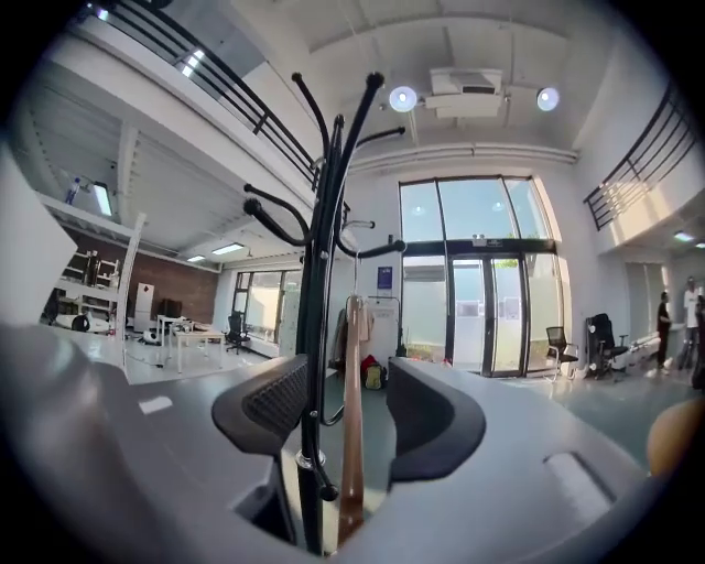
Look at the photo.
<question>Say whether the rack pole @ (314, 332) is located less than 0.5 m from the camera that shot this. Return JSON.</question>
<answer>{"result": true}</answer>
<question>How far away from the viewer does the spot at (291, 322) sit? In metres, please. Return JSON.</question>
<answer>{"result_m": 3.21}</answer>
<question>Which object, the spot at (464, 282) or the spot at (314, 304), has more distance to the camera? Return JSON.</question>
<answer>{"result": "spot at (464, 282)"}</answer>
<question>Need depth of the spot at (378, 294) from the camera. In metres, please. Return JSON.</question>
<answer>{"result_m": 3.11}</answer>
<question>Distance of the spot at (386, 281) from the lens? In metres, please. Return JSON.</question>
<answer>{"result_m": 3.12}</answer>
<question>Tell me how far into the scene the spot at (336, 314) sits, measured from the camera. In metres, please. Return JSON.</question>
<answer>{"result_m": 3.34}</answer>
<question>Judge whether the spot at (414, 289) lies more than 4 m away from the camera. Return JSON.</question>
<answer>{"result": false}</answer>
